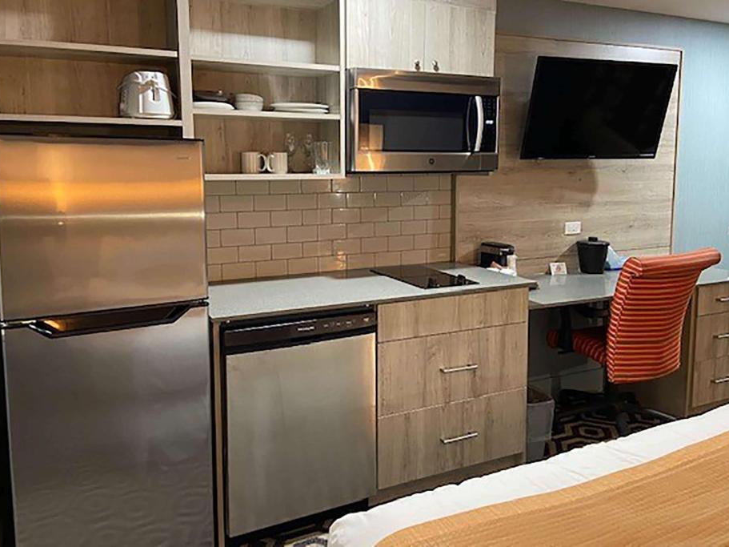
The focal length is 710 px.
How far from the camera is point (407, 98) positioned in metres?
3.21

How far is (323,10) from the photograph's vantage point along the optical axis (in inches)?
129

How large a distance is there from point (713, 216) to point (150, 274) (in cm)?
408

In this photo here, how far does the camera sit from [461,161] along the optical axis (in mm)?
3396

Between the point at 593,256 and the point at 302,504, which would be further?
the point at 593,256

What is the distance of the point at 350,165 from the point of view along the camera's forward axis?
318 cm

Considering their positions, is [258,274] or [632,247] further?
[632,247]

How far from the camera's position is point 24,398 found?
2.29 m

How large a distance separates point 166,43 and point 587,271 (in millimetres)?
2681

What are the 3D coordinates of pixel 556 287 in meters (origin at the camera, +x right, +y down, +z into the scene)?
(1.05, 0.07, 3.83)

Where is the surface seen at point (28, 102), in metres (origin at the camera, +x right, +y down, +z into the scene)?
(-1.32, -0.67, 2.81)

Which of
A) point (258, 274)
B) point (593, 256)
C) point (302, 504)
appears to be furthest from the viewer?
point (593, 256)

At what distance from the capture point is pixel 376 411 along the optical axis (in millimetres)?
2990

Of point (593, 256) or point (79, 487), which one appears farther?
point (593, 256)

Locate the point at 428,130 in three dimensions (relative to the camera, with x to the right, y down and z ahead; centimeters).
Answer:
(30, -67, 329)

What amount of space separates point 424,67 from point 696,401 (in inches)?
97.9

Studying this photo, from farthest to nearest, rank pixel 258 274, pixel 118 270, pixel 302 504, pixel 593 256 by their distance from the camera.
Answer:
pixel 593 256, pixel 258 274, pixel 302 504, pixel 118 270

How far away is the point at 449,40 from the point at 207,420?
2074 millimetres

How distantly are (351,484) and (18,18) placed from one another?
229 cm

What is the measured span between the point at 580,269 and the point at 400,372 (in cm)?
178

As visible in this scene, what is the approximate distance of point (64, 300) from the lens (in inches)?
90.5

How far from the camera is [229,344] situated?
2649 millimetres

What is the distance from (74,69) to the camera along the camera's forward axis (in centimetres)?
288
